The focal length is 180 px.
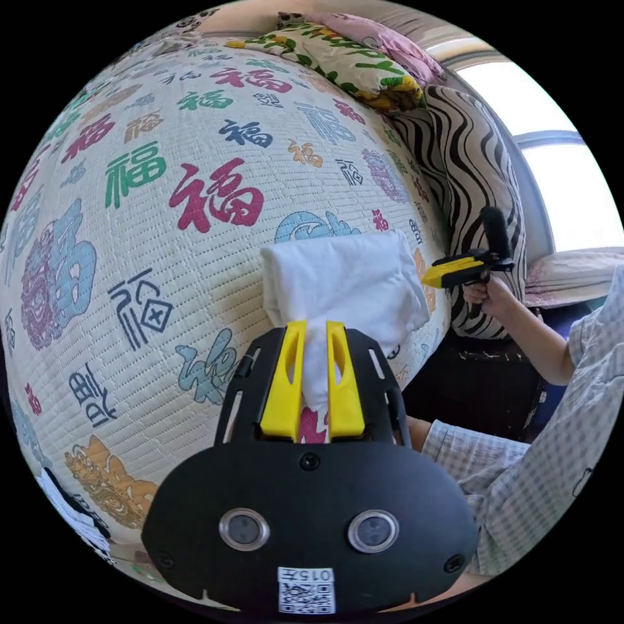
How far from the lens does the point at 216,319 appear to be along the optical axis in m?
0.186

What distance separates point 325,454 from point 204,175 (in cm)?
29.1

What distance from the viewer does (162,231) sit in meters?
0.143

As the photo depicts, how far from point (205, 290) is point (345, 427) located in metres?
0.190

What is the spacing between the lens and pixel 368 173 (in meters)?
0.334

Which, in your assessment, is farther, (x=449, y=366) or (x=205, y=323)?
(x=449, y=366)

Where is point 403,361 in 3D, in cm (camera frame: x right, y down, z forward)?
(18.0, 8.7, 34.0)

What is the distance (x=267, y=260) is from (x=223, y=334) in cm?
9.5

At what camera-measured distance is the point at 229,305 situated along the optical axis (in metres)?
0.193

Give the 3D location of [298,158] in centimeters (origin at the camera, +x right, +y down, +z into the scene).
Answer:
(-2.8, -26.6, 23.6)

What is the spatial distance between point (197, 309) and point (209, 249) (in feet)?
0.228

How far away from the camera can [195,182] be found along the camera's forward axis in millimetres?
160

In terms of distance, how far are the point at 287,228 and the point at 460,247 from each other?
0.589 metres

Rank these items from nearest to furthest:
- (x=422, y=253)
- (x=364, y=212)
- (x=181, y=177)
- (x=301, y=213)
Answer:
(x=181, y=177) → (x=301, y=213) → (x=364, y=212) → (x=422, y=253)

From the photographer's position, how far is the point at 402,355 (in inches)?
13.19

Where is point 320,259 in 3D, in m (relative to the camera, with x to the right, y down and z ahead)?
(0.006, -0.062, 0.187)

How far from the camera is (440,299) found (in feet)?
1.528

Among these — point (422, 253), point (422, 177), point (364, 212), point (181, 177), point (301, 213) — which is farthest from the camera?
point (422, 177)

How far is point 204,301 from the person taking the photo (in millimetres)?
178

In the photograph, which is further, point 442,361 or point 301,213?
point 442,361

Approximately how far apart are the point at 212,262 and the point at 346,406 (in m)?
0.197

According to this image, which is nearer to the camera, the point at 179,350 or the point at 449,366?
the point at 179,350

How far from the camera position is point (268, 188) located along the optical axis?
211 millimetres
